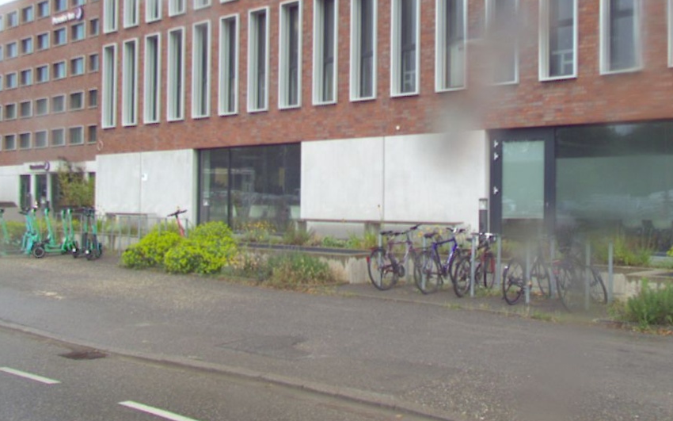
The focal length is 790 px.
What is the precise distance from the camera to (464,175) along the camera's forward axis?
1808 cm

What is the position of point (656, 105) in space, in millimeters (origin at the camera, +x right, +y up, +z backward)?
(6126, 1969, -15116)

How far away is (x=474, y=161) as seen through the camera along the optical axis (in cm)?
1791

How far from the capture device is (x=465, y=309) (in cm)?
1224

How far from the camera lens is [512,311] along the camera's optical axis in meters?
12.0

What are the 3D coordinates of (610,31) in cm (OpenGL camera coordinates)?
(557, 355, -1602)

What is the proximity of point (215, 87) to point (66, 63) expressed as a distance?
51942 mm

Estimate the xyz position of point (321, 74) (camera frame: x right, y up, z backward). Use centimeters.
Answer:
(-42, 363, -2145)

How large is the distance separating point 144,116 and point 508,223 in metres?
14.2

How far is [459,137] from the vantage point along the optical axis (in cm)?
1819

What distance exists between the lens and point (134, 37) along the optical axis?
27.2 metres

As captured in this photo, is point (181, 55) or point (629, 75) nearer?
point (629, 75)

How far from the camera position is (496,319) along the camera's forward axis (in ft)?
37.2

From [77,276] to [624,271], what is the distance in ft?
37.7

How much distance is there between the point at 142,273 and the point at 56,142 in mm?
59702

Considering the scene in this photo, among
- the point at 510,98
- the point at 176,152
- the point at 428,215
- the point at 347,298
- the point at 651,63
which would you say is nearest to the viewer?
the point at 347,298

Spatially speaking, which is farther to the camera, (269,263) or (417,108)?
(417,108)

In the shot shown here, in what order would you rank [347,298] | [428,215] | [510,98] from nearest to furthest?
[347,298] < [510,98] < [428,215]

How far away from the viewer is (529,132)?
16943 mm

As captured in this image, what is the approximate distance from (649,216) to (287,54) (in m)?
11.1

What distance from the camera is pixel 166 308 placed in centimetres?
1255

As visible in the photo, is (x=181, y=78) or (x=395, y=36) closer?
(x=395, y=36)

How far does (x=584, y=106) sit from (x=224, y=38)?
1211cm
